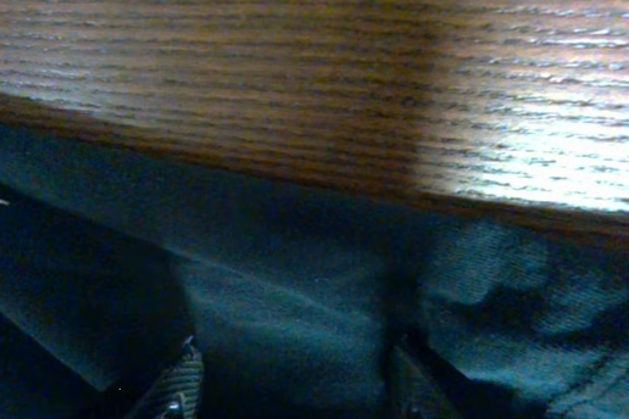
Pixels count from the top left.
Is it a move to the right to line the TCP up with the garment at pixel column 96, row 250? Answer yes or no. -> No
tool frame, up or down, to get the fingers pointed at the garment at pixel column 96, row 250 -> up
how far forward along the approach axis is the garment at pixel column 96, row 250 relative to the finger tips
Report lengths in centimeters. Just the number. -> 1.2
